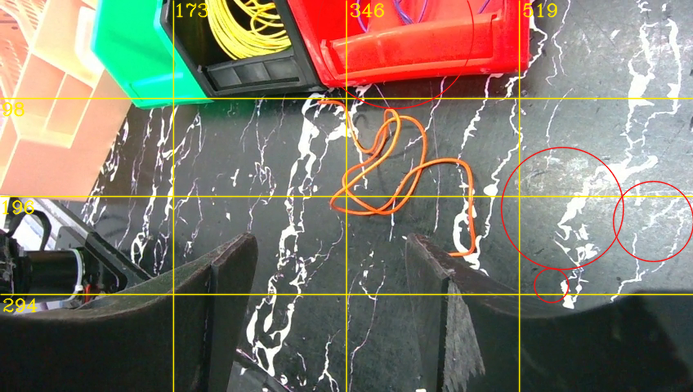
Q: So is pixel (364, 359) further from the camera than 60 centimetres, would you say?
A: Nope.
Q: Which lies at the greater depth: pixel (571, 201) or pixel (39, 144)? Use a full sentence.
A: Comparing pixel (571, 201) with pixel (39, 144), the object at greater depth is pixel (39, 144).
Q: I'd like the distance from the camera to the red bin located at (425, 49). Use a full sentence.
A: From the look of it, the red bin located at (425, 49) is 18.4 centimetres from the camera.
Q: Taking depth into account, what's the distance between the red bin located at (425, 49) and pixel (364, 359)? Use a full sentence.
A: The segment joining the red bin located at (425, 49) and pixel (364, 359) has a length of 18.8 centimetres.
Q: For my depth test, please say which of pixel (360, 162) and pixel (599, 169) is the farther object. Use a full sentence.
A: Given pixel (360, 162) and pixel (599, 169), the farther one from the lens is pixel (360, 162).
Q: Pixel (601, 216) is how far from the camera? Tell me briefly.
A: From the lens, pixel (601, 216) is about 16.6 centimetres away.
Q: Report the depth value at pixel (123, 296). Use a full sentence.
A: Seen from the camera, pixel (123, 296) lies at a depth of 8.1 centimetres.
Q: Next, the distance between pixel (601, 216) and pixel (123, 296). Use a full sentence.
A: Measured point to point, pixel (601, 216) and pixel (123, 296) are 19.3 centimetres apart.
